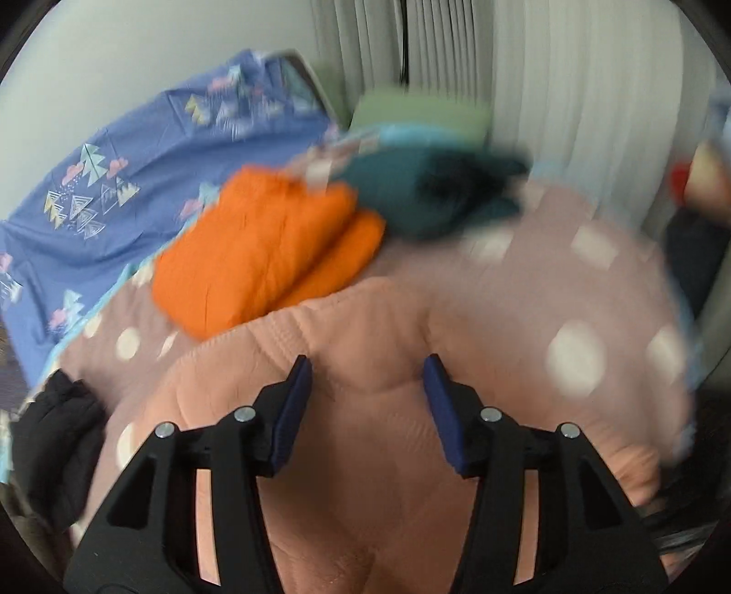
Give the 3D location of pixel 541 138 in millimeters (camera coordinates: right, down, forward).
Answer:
(643, -554, 768)

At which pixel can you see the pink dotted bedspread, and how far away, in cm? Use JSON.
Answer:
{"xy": [576, 293], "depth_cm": 26.5}

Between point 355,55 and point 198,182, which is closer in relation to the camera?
point 198,182

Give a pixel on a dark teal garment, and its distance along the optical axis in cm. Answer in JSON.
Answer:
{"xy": [425, 192], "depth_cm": 29.7}

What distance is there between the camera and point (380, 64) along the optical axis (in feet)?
3.175

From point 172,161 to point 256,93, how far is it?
0.395 m

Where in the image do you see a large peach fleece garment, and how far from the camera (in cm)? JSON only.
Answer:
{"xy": [366, 347], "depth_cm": 12.5}

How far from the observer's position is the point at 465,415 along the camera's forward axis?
7.9 centimetres

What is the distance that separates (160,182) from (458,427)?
0.977m

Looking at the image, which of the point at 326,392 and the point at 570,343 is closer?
the point at 326,392

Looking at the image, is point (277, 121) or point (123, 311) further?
point (277, 121)

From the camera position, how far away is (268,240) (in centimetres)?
26.5

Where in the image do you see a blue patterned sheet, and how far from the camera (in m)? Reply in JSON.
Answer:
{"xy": [137, 174], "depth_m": 0.613}

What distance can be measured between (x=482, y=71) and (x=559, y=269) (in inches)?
35.70

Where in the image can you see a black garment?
(55, 448)

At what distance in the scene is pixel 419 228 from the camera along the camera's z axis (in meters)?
0.336

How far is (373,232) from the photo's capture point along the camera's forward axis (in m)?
0.334

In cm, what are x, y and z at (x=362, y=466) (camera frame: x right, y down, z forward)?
(-0.1, 6.8, 9.4)

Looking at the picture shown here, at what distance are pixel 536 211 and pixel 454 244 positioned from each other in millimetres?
182

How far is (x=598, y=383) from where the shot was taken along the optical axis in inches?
7.70

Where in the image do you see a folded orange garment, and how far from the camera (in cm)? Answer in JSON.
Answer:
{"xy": [265, 256], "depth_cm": 26.0}

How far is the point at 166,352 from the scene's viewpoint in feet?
1.099

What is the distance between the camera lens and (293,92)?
0.872m
